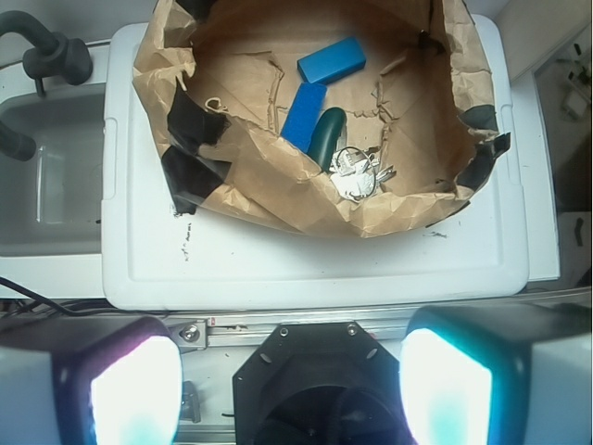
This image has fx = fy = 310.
The distance of the lighter block at 333,60 from the white plastic lid at 306,264 is about 198mm.
At its longest, the lighter block at 333,60 measures roughly 66mm.
From the lens, the grey tub at 46,186 is about 312mm away.
From the image, the width of the lighter block at 333,60 is estimated at 35mm.
The metal rail at 372,319 lies at a distance from the grey tub at 46,186 of about 362mm.
